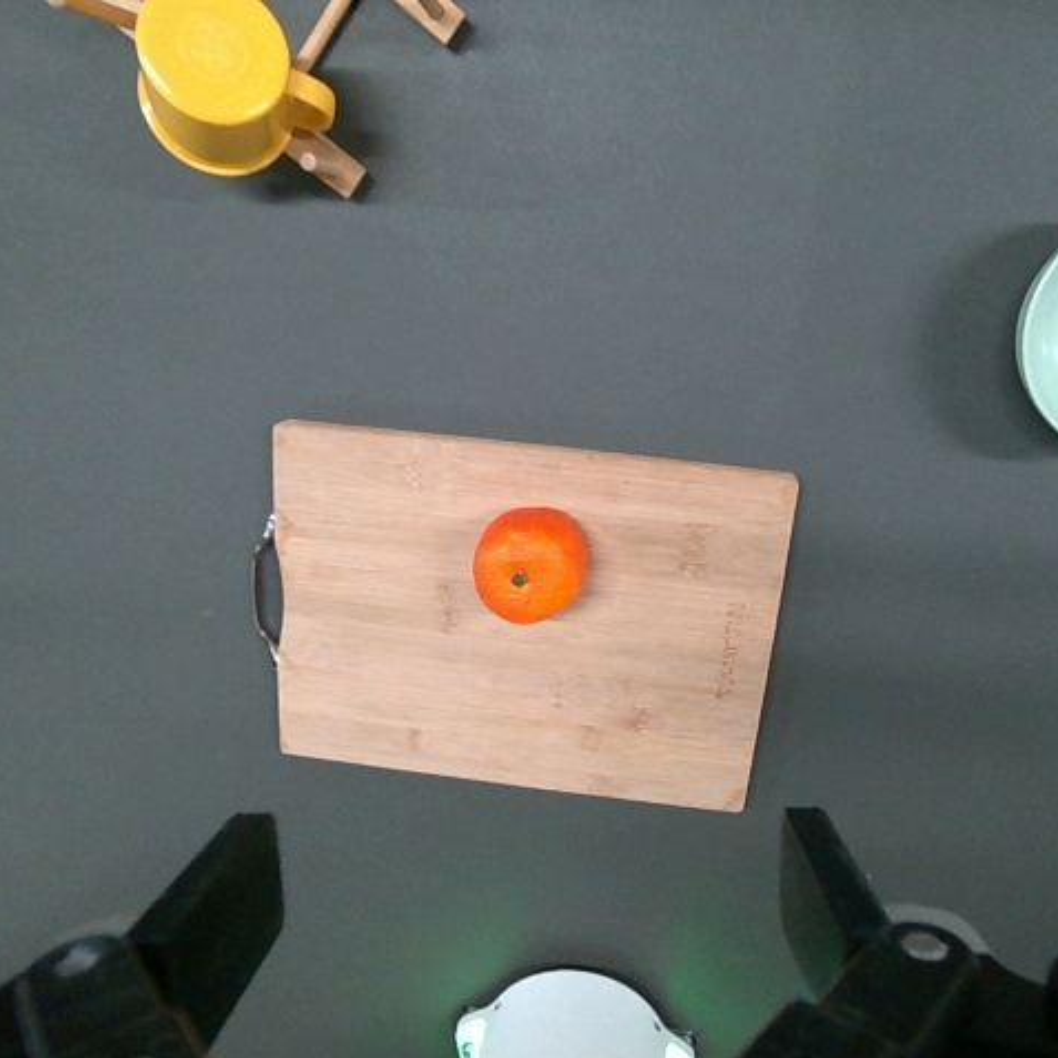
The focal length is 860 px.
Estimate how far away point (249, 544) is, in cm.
58.0
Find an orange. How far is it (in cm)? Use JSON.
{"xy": [531, 562], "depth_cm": 49.6}
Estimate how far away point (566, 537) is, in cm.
50.8
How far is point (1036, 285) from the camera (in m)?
0.453
